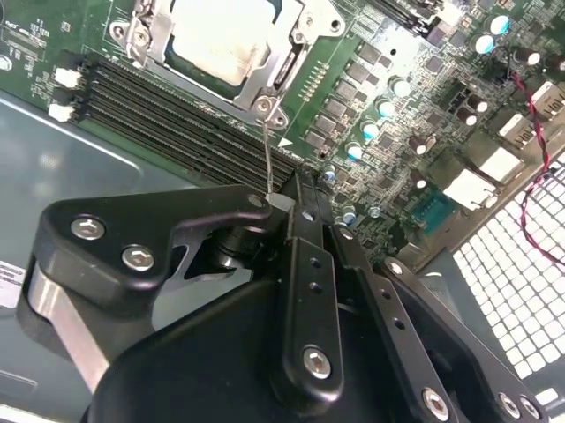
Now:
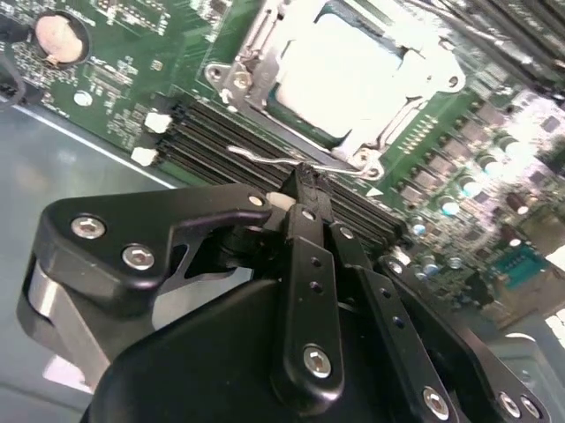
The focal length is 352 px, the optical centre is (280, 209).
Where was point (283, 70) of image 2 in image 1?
[174, 22]
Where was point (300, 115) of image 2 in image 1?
[199, 66]
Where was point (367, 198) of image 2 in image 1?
[280, 149]
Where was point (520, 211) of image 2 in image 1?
[419, 151]
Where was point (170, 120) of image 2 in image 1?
[79, 75]
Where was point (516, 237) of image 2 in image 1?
[422, 179]
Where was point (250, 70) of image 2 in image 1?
[146, 24]
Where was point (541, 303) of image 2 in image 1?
[449, 241]
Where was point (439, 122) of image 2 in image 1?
[330, 68]
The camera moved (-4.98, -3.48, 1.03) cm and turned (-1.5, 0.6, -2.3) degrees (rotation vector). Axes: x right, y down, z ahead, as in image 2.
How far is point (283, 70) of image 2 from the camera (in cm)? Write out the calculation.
Same point in image 1: (174, 22)
Lens distortion: small
Corrected for the turn = (174, 22) rotated by (1.5, -0.6, 2.3) degrees = (176, 5)
Parallax in x = 176 - 283 = -107 px
Pixels from centre = 176 - 280 = -104 px
Depth = (focal length * move right - pixels from centre * move ahead) / parallax = (352 * (-4.98) - (-104) * 1.03) / (-107) = (-1752.96 - (-107.12)) / (-107) = -1645.84 / (-107) = 15.4 cm
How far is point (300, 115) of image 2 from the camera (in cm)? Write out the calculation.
Same point in image 1: (199, 66)
Lens distortion: small
Corrected for the turn = (199, 66) rotated by (1.5, -0.6, 2.3) degrees = (200, 52)
Parallax in x = 200 - 300 = -100 px
Pixels from centre = 200 - 280 = -80 px
Depth = (focal length * move right - pixels from centre * move ahead) / parallax = (352 * (-4.98) - (-80) * 1.03) / (-100) = (-1752.96 - (-82.4)) / (-100) = -1670.56 / (-100) = 16.7 cm
